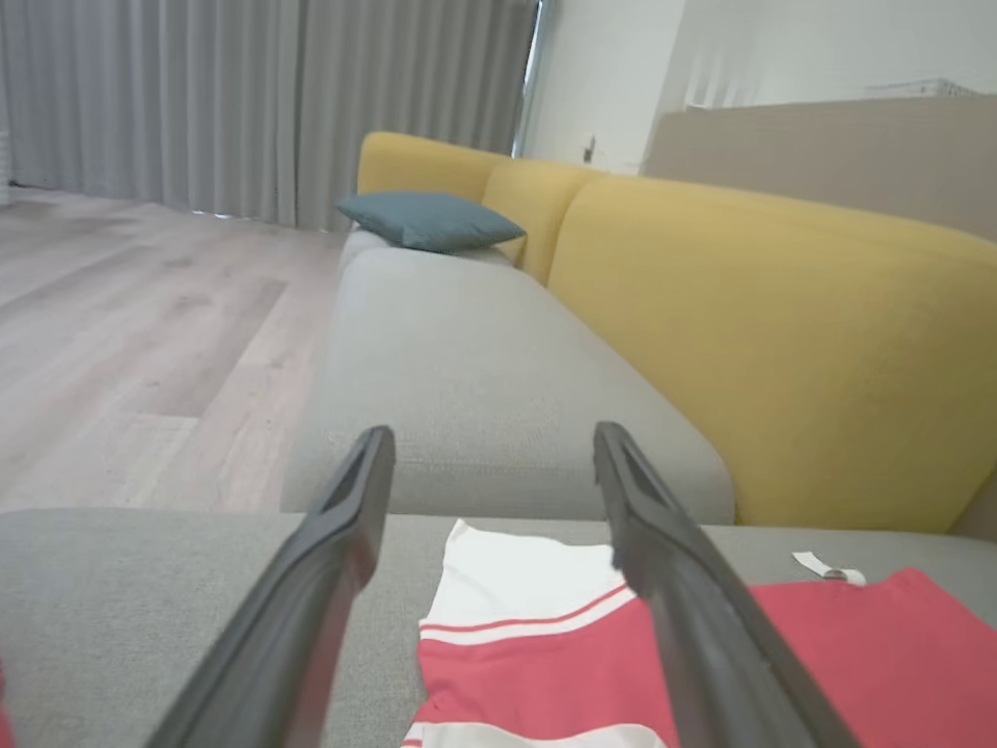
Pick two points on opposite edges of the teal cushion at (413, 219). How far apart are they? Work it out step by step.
Actual size ~ 61.5 cm
Opposite edges: (342, 212), (525, 232)
Size in the image = sqrt((525 - 342)**2 + (232 - 212)**2) = 184 px
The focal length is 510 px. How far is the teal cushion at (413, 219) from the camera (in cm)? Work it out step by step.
Distance from the camera = focal length * actual size / size in the image = 510 * 61.5 / 184 = 170.5 cm
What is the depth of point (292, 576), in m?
0.072
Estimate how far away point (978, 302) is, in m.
0.527
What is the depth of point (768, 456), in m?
0.668
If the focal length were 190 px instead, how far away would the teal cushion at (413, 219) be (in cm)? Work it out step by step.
Distance from the camera = focal length * actual size / size in the image = 190 * 61.5 / 184 = 63.5 cm
